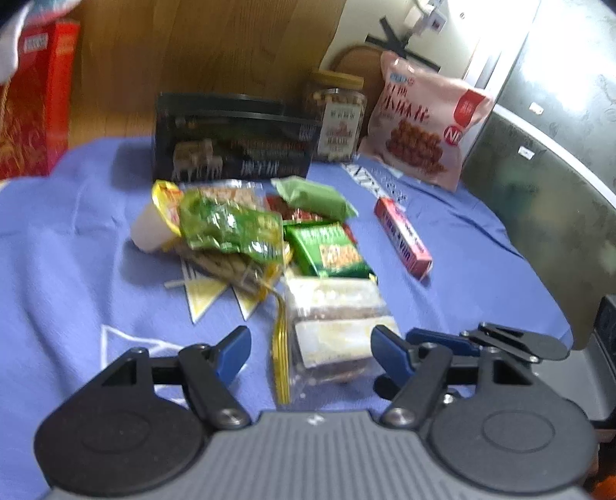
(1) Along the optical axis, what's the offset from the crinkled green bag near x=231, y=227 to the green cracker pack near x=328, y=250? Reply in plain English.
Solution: From the camera, the green cracker pack near x=328, y=250 is more distant than the crinkled green bag near x=231, y=227 by 3.1 cm.
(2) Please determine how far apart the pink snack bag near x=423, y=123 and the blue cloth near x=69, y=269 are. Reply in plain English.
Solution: The blue cloth near x=69, y=269 lies at a distance from the pink snack bag near x=423, y=123 of about 54.9 cm.
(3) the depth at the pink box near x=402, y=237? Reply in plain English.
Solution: From the lens, the pink box near x=402, y=237 is about 29.5 cm away.
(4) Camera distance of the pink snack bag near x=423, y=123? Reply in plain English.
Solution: The pink snack bag near x=423, y=123 has a depth from the camera of 45.3 cm.
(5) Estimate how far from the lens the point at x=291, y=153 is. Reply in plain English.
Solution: The distance from the camera to the point at x=291, y=153 is 33.5 cm.
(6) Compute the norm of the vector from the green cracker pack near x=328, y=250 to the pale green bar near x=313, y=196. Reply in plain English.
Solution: From the green cracker pack near x=328, y=250 to the pale green bar near x=313, y=196 it is 7.5 cm.
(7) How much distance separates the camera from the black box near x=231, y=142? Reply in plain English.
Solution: The z-distance from the camera to the black box near x=231, y=142 is 28.5 cm.
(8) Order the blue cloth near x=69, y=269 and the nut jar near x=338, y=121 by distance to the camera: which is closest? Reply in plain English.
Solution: The nearer to the camera, of the blue cloth near x=69, y=269 and the nut jar near x=338, y=121, is the blue cloth.
